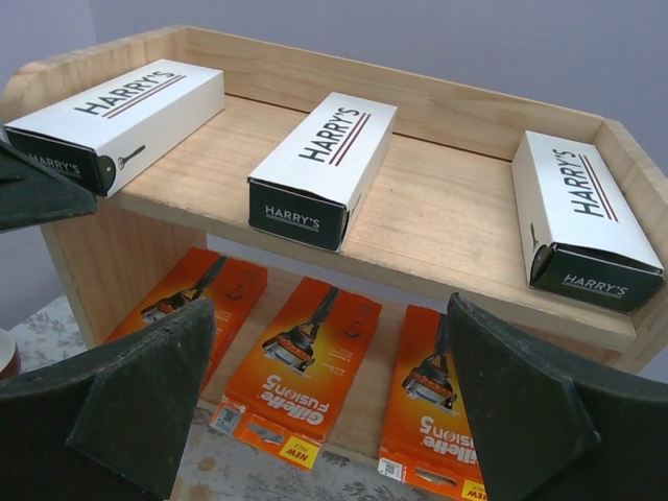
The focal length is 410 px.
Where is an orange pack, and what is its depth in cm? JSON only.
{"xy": [284, 397], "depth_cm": 37.0}
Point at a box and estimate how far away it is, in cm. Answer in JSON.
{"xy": [590, 255], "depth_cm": 21.0}
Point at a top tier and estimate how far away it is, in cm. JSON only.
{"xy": [434, 234], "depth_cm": 26.2}
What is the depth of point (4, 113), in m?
0.243
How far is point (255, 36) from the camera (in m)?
0.561
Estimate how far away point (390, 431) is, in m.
0.357
